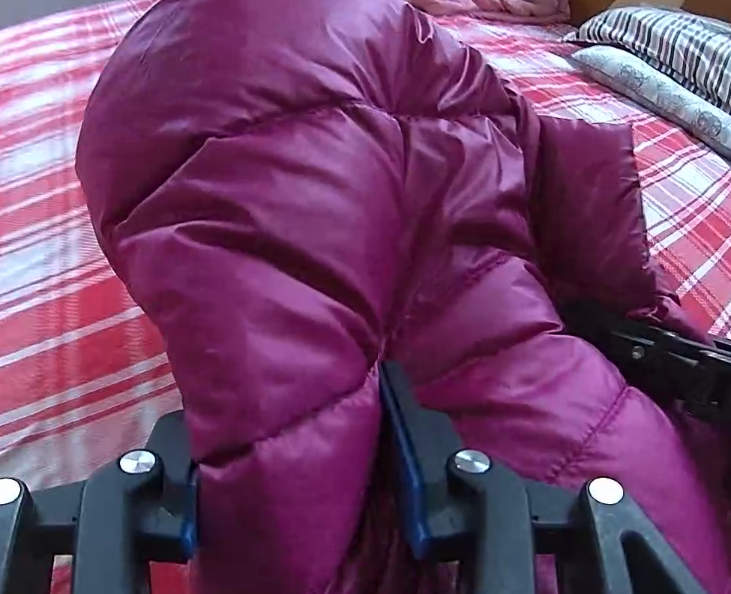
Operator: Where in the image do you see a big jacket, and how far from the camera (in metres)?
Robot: 319,218, 0.103 m
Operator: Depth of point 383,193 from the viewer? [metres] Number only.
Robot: 0.117
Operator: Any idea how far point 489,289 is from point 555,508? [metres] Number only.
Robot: 0.076
